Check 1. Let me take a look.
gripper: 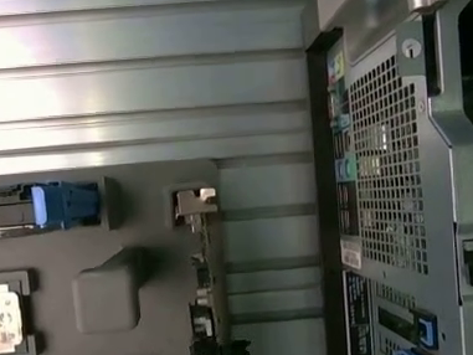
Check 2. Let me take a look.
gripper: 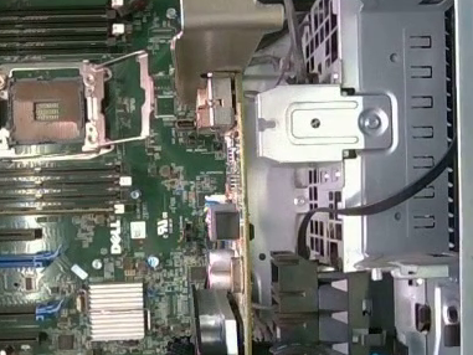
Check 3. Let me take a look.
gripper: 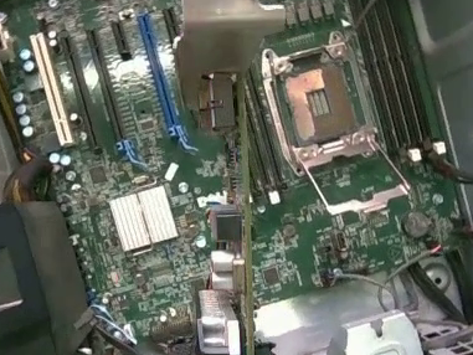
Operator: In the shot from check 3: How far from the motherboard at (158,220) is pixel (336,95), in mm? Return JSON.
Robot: {"result_mm": 171}
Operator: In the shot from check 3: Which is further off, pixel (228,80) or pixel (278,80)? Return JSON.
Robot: {"result": "pixel (278,80)"}
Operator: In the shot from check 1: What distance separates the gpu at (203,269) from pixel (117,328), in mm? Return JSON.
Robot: {"result_mm": 85}
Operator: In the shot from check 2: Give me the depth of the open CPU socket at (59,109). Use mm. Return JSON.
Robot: {"result_mm": 375}
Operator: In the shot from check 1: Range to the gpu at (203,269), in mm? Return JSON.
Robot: {"result_mm": 295}
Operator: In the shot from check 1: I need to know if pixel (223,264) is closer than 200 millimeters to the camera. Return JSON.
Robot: {"result": false}
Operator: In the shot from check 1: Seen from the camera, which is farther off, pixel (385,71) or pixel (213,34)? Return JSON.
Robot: {"result": "pixel (213,34)"}
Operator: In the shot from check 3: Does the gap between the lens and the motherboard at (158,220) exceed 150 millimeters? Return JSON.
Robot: {"result": true}
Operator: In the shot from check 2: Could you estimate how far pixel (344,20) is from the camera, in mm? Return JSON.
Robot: {"result_mm": 323}
